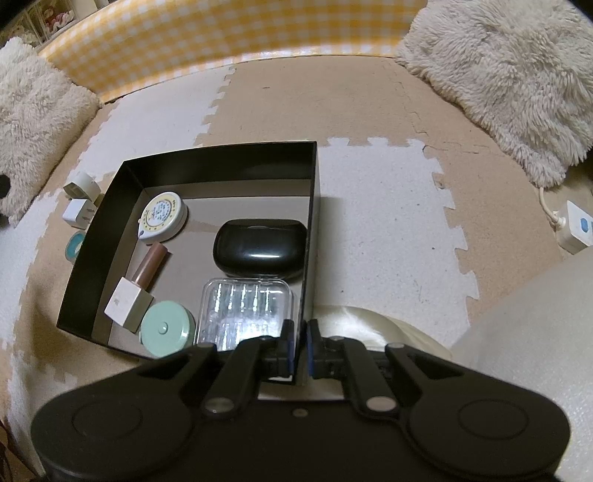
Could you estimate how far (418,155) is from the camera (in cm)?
28.6

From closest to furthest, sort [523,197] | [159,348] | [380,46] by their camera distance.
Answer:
[159,348], [523,197], [380,46]

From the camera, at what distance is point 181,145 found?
1.097ft

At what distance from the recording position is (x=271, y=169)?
0.24 metres

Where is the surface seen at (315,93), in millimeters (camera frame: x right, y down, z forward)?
(19, -245, 361)

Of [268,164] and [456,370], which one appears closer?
[456,370]

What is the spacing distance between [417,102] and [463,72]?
9.1 centimetres

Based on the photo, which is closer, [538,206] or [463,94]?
[538,206]

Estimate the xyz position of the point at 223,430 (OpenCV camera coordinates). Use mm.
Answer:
(-16, 35, 47)

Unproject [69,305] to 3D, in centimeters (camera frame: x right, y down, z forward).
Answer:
(-19.8, 4.1, 16.9)

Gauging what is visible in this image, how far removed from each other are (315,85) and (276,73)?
89 mm

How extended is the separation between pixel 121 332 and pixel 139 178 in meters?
0.16

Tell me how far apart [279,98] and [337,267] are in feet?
0.93

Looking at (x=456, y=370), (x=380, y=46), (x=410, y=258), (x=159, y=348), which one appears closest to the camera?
(x=456, y=370)

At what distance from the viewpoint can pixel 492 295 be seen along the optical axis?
20.6 cm

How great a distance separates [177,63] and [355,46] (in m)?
0.37

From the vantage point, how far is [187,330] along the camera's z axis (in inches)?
7.90

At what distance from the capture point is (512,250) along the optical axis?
0.22m

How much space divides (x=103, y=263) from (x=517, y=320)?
341 mm

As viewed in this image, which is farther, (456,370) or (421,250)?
(421,250)

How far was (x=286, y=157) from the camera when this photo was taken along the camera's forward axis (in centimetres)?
22.5

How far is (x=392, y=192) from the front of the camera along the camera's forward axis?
26.4cm

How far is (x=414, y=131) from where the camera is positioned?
30.7 cm
